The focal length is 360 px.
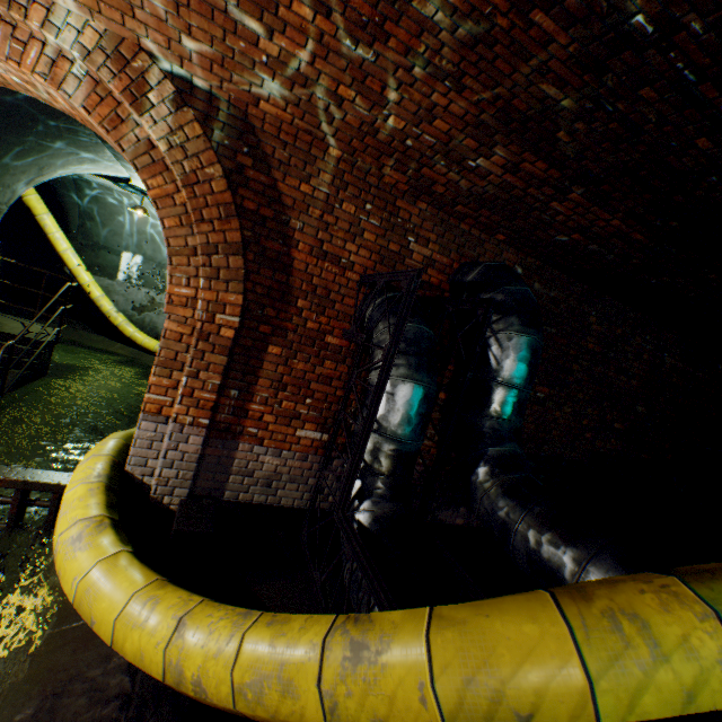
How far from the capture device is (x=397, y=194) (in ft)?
12.9

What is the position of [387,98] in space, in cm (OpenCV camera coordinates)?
(21, -206, 284)

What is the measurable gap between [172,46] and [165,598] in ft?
12.9

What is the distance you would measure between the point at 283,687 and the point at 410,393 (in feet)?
6.52

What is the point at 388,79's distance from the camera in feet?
8.75

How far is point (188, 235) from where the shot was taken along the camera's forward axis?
3.35 metres

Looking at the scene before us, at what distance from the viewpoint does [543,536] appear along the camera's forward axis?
2.47 m

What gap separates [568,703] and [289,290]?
346 centimetres

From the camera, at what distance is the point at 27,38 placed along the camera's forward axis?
9.05 ft

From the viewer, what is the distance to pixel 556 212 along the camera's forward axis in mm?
3723

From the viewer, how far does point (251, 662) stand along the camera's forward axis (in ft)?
5.46

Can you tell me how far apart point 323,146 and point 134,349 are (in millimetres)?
10672

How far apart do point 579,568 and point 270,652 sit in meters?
1.83

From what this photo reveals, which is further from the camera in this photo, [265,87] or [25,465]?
[25,465]

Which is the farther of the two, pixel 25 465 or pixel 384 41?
pixel 25 465

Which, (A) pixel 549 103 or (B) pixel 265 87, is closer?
(A) pixel 549 103

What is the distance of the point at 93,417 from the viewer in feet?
22.4

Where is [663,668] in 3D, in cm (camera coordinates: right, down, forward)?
(100, 102, 120)

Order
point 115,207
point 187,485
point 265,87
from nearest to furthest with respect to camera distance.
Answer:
point 265,87 < point 187,485 < point 115,207

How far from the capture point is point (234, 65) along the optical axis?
9.39 ft

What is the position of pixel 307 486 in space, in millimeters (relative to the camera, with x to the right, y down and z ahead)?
(-623, 1463, 4199)

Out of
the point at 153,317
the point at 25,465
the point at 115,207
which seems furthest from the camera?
the point at 153,317

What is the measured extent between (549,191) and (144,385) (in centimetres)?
964
